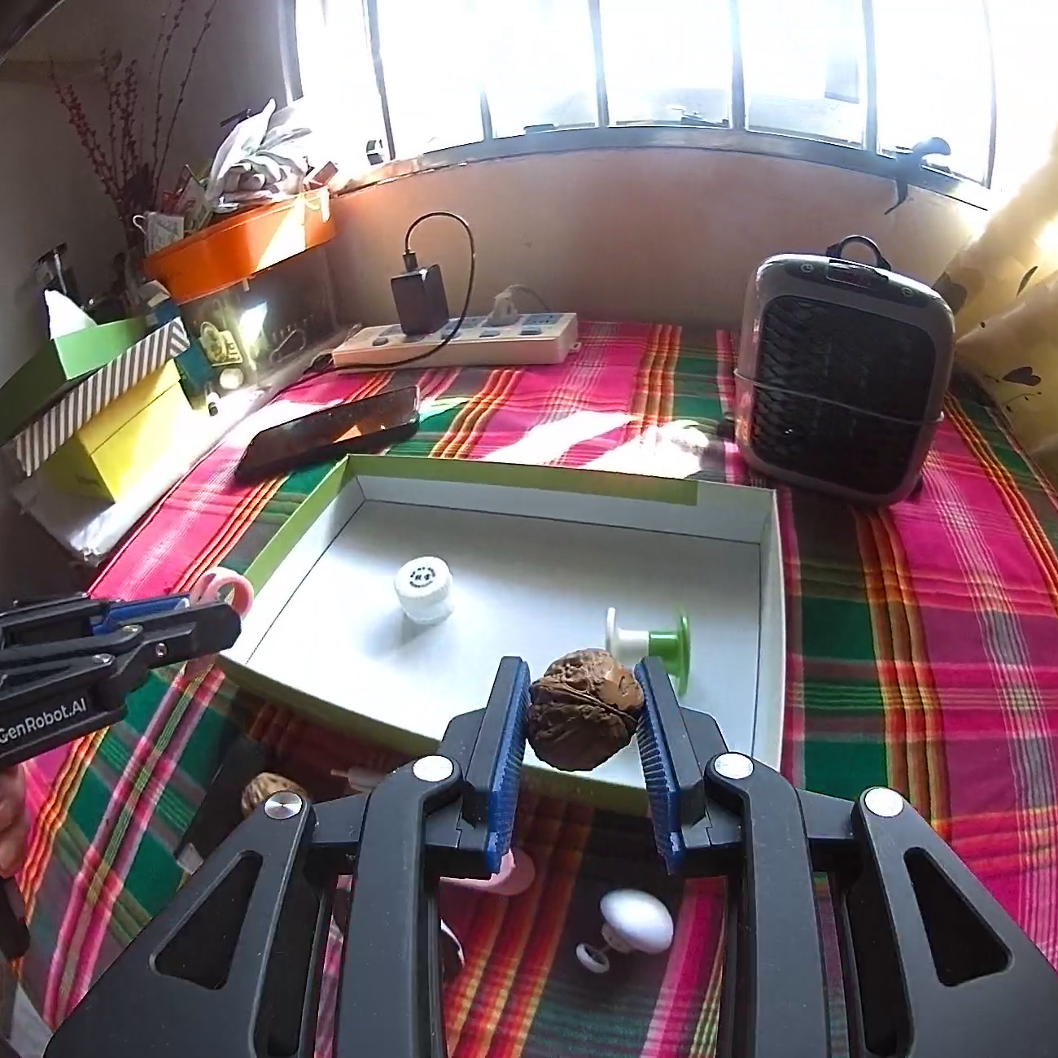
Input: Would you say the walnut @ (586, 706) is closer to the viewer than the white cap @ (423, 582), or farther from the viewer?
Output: Closer
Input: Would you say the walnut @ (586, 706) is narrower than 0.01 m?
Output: No
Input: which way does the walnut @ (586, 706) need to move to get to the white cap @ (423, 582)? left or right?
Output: Left
